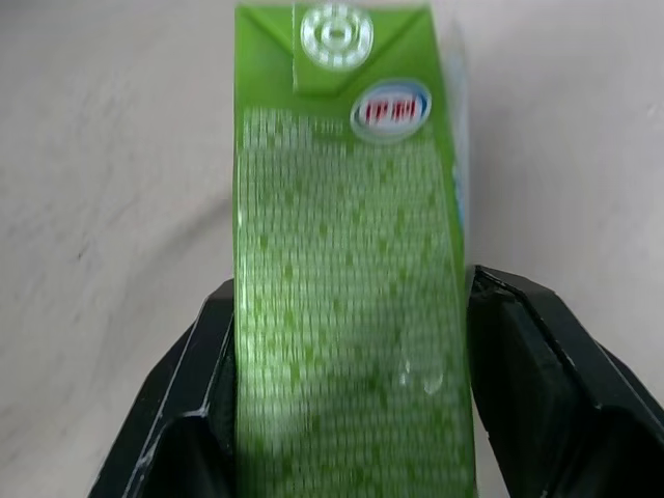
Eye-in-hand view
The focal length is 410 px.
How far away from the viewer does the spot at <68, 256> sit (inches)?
Along the camera's viewing axis, the spot at <68, 256> is 4.9 inches out.

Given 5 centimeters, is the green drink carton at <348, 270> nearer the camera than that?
no

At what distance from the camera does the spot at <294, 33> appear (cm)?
The distance between the lens and the spot at <294, 33> is 7.9 centimeters.

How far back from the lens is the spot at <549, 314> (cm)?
The spot at <549, 314> is at a depth of 6.8 centimeters.

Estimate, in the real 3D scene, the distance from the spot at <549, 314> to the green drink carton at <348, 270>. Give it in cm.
In the real scene, the spot at <549, 314> and the green drink carton at <348, 270> are separated by 3.4 centimeters, point to point.

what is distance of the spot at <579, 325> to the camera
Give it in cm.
From the lens, the spot at <579, 325> is about 6.6 centimeters away.

